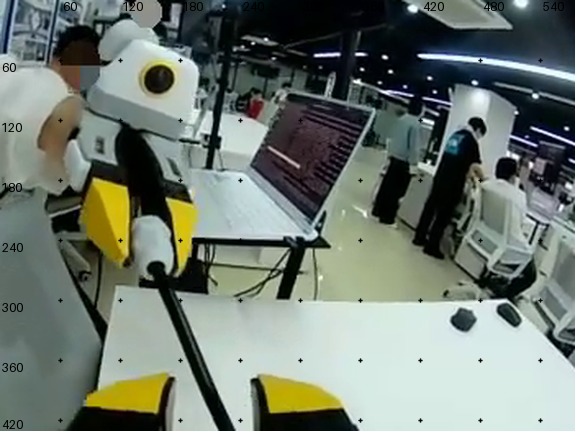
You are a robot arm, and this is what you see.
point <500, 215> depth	2.35 metres
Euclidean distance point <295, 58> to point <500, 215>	3.60 metres
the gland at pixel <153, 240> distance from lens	0.17 metres
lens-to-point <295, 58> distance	4.71 metres
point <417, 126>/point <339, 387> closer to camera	point <339, 387>
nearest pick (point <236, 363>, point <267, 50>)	point <236, 363>
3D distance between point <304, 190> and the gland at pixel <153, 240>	0.50 metres
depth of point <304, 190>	0.65 metres
